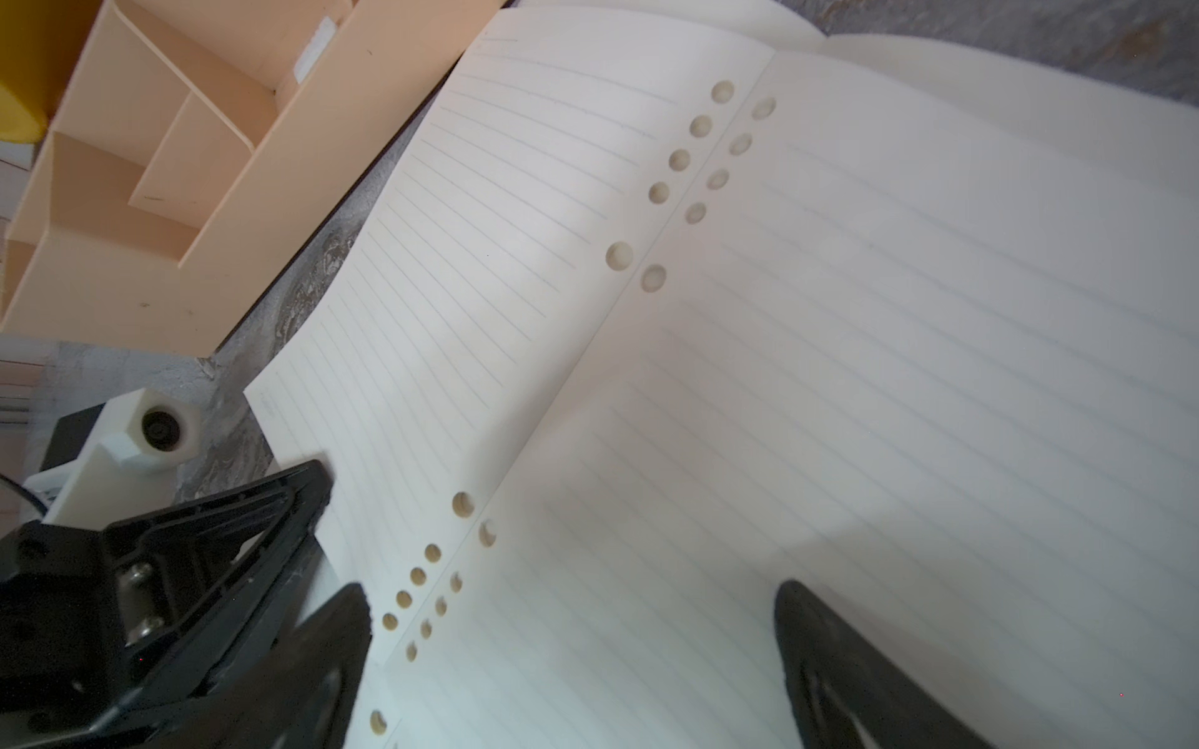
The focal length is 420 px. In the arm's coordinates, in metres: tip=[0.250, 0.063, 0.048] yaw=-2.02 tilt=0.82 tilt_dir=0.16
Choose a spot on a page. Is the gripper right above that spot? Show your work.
Page: at (810, 337)
Where the gripper would land: (634, 575)
Offset right in the image ≈ 0.049 m
Offset up in the image ≈ 0.059 m
Image right, in the arm's axes = (cos(yaw), sin(yaw)) = (cos(-2.02), sin(-2.02)) = (-0.434, -0.901)
Image up, in the arm's axes = (-sin(yaw), cos(yaw)) = (0.901, -0.434)
Move = offset right × image right + offset up × image up = 0.049 × (-0.434, -0.901) + 0.059 × (0.901, -0.434) = (0.032, -0.070) m
Target = tip + move = (0.250, 0.063) + (0.032, -0.070) = (0.282, -0.007) m
Distance to move = √(0.032² + (-0.070)²) = 0.077 m
Lined up (within 0.02 m)? 0.077 ≥ 0.02, so no
